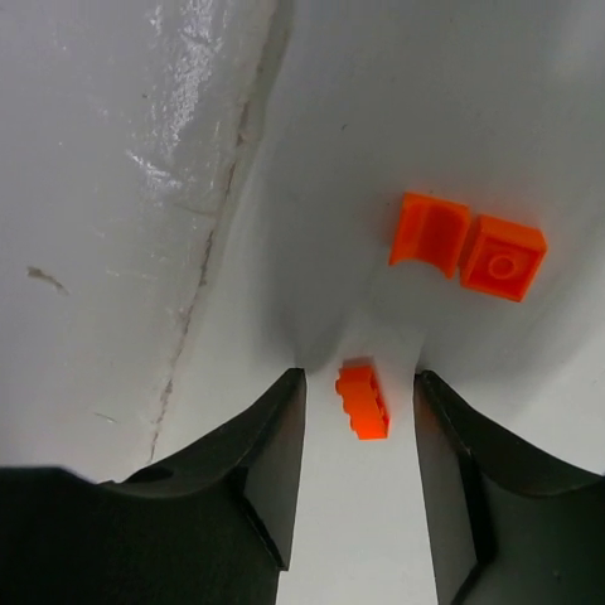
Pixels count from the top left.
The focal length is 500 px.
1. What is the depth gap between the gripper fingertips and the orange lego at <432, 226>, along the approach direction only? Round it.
1cm
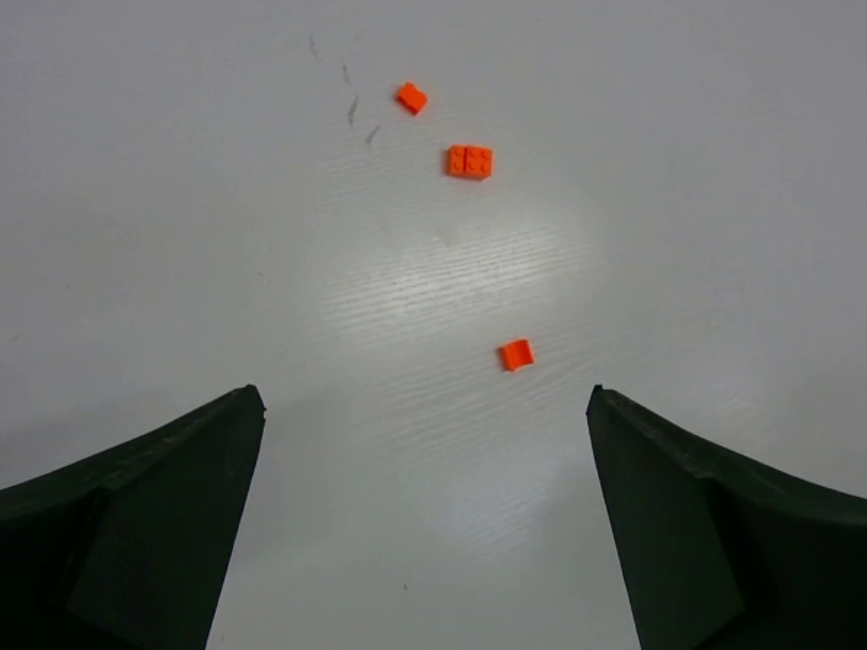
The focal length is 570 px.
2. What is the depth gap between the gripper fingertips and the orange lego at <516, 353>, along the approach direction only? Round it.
13cm
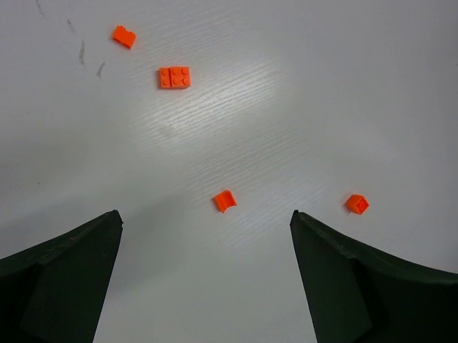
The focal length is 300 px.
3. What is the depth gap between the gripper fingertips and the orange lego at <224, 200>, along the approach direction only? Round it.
9cm
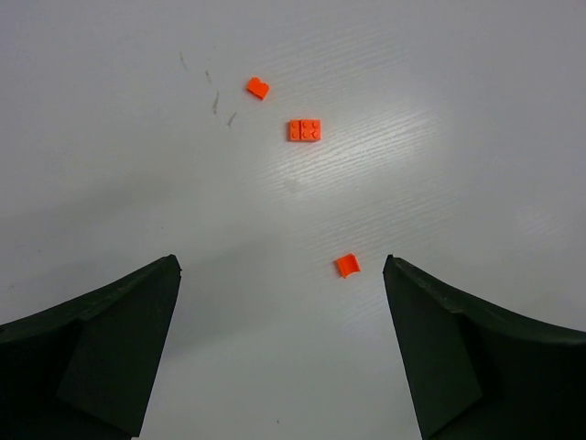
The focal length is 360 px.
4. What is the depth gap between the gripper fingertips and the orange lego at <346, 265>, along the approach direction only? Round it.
9cm
